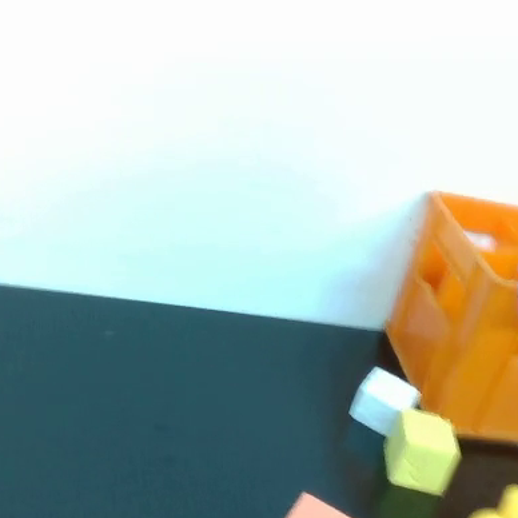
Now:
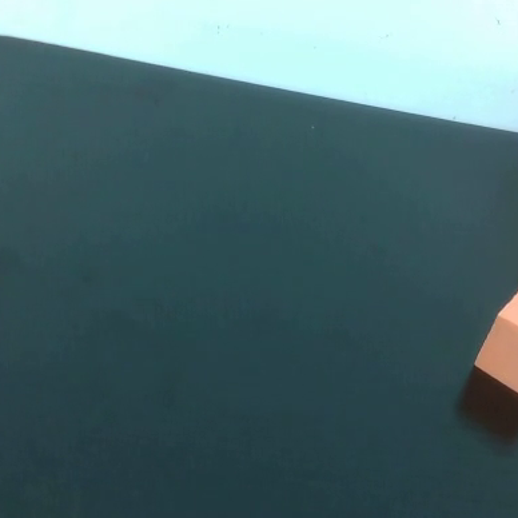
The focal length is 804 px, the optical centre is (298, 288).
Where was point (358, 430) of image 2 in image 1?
out of view
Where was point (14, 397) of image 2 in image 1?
out of view
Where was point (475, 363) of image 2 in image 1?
out of view
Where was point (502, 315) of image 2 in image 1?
out of view
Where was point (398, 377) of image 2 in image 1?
out of view
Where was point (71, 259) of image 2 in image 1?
out of view
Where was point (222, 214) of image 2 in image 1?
[13, 442]
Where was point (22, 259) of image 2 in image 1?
out of view
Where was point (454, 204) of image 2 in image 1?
[245, 403]
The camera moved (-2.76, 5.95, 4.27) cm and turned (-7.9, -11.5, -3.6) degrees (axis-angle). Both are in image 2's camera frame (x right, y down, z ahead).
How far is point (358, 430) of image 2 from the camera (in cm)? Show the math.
In image 1: out of view, so can't triangulate
Depth ≈ 36.9 cm
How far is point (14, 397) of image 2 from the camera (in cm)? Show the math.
In image 1: out of view, so can't triangulate
Depth ≈ 34.7 cm
